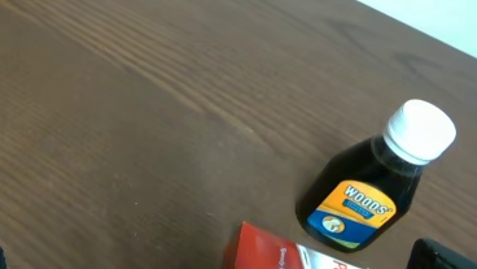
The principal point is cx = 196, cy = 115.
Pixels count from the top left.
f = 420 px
> hey, could you tell me where the bottle is compared to the gripper's fingertips? i'd like x, y, z in centimeters, with the camera's axes being x right, y down, z forward.
(9.4, 1.6, 15.2)
